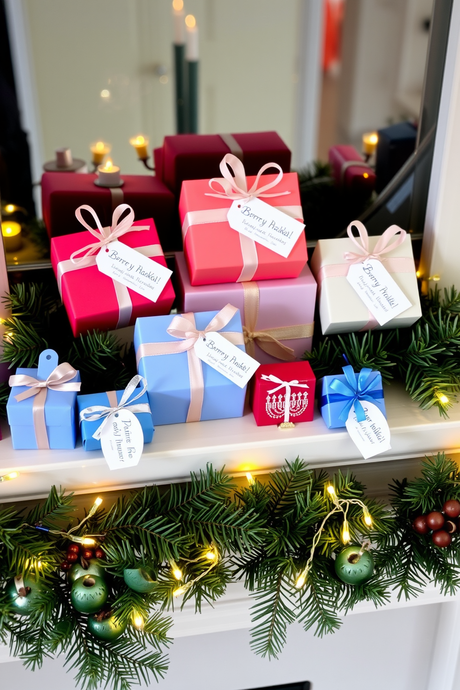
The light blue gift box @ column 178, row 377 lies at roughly 95 centimetres from the camera.
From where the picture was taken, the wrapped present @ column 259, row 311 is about 102 centimetres away.
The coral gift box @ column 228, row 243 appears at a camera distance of 99 centimetres.
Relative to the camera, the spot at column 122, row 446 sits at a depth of 92 centimetres.
